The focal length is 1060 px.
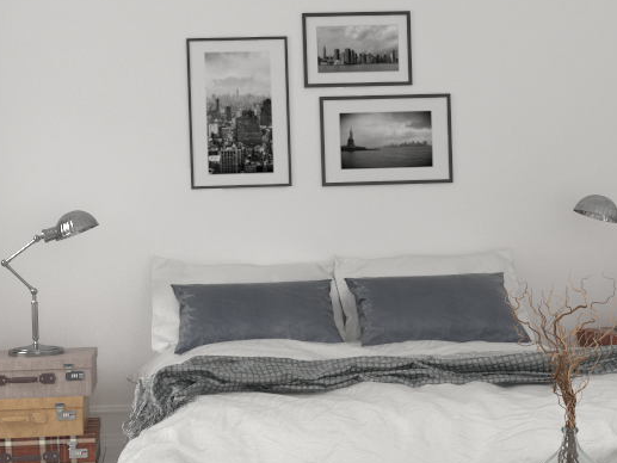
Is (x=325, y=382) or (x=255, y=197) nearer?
(x=325, y=382)

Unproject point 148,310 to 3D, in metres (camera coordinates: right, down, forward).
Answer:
(-0.86, 0.43, 5.65)

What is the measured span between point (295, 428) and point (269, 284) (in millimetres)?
1893

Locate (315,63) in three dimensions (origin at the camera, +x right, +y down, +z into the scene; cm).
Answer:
(4, -91, 579)

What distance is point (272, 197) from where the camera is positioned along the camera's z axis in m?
5.75

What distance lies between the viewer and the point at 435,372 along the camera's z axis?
12.9 ft

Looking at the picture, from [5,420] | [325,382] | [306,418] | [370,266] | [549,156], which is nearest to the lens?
[306,418]

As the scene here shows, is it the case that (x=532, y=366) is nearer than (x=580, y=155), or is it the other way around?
(x=532, y=366)

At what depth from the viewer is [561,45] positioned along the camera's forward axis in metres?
6.00

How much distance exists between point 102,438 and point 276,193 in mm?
1619

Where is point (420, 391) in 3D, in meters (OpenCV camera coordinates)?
(0.39, 0.57, 3.78)

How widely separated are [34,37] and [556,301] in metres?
3.19

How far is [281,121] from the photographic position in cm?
576

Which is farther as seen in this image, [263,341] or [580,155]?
[580,155]

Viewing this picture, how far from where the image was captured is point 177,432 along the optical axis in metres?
3.39

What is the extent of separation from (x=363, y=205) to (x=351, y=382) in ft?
6.69

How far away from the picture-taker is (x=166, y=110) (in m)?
5.67

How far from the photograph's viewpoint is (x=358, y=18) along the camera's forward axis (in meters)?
5.83

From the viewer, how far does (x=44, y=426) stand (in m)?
4.86

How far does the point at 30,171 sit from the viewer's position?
5.56 m

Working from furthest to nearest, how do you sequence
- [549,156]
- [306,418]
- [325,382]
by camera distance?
[549,156]
[325,382]
[306,418]

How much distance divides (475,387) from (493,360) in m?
0.26

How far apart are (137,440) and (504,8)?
355 centimetres
